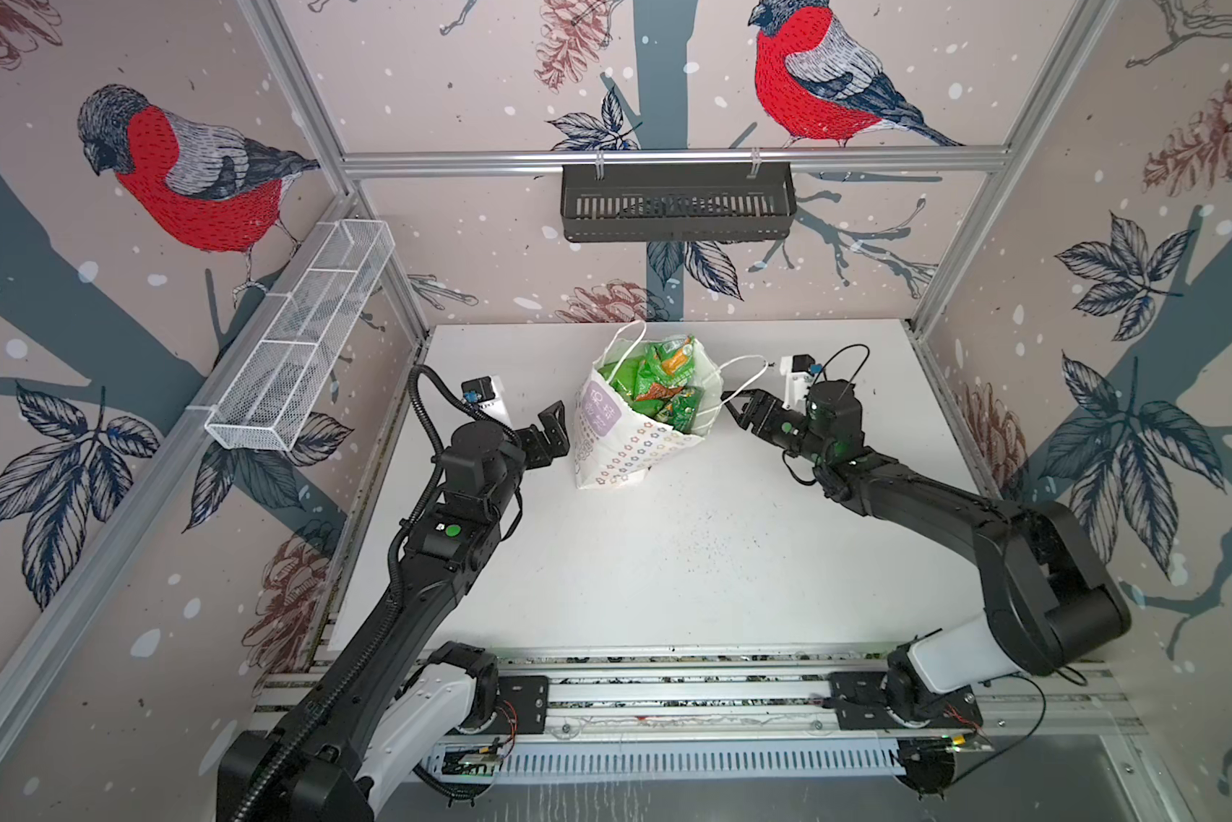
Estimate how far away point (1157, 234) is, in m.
0.67
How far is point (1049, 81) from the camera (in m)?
0.83
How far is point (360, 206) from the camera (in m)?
0.99
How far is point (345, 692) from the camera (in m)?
0.43
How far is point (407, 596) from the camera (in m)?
0.50
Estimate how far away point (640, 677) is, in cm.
77.7
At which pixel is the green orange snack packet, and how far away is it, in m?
(670, 366), 0.884 m
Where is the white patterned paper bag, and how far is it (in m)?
(639, 400), 0.870 m
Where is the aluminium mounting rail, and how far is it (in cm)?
(281, 699), 77.1 cm
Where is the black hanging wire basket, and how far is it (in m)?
(636, 203), 1.076 m
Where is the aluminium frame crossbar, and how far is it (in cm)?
(360, 162), 93.5 cm
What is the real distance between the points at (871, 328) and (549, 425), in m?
0.86
